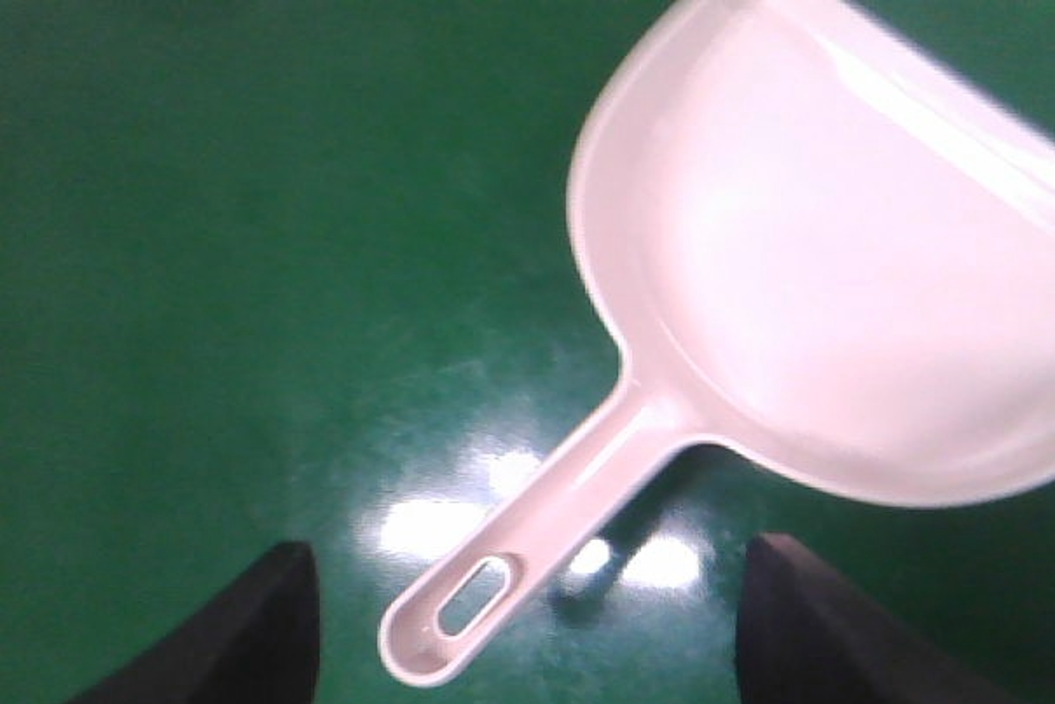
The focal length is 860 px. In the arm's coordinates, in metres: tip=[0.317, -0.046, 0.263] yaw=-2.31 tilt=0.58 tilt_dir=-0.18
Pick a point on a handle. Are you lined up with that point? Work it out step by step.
Handle: pixel (636, 428)
Going straight down, the gripper lands at: (716, 520)
Offset right in the picture ≈ -0.018 m
Offset up in the picture ≈ 0.033 m
Picture right, in the arm's axes = (cos(yaw), sin(yaw)) = (cos(-2.31), sin(-2.31)) = (-0.674, -0.739)
Picture up, in the arm's axes = (-sin(yaw), cos(yaw)) = (0.739, -0.674)
Move = offset right × picture right + offset up × picture up = -0.018 × (-0.674, -0.739) + 0.033 × (0.739, -0.674) = (0.037, -0.009) m
New position = tip + move = (0.317, -0.046) + (0.037, -0.009) = (0.354, -0.055) m
Distance to move = √(0.037² + (-0.009)²) = 0.038 m
Lined up (within 0.02 m)? 0.038 ≥ 0.02, so no
